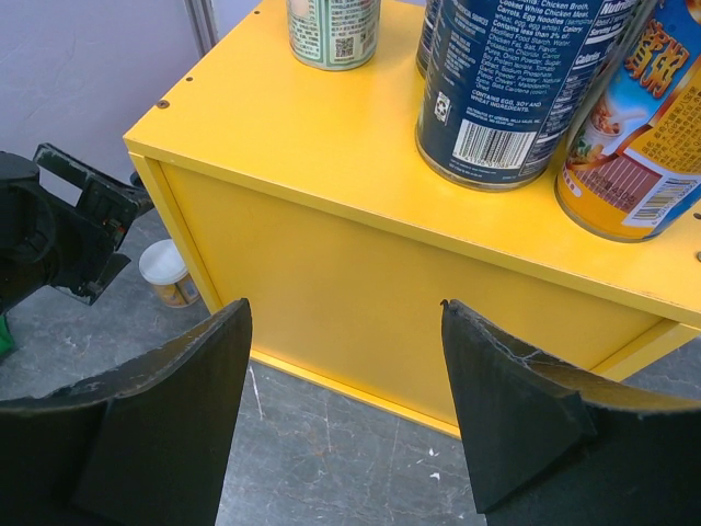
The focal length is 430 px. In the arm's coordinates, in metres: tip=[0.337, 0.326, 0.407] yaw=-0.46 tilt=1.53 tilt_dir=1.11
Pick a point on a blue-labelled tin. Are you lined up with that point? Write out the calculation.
Blue-labelled tin: pixel (515, 65)
Spot straight below the gripper: (336, 493)
Offset right in the image ≈ 0.072 m
Offset up in the image ≈ 0.104 m
Image right, in the arm's axes = (cos(yaw), sin(yaw)) = (cos(-0.46), sin(-0.46)) = (0.896, -0.444)
Image up, in the arm's axes = (-sin(yaw), cos(yaw)) = (0.444, 0.896)
Move = offset right · image right + offset up · image up = 0.072 · (0.896, -0.444) + 0.104 · (0.444, 0.896) = (0.111, 0.061) m
New position = tip + move = (0.337, 0.326) + (0.111, 0.061) = (0.448, 0.387) m
Distance to move = √(0.111² + 0.061²) = 0.127 m
Lined up (within 0.02 m)? 0.127 ≥ 0.02, so no
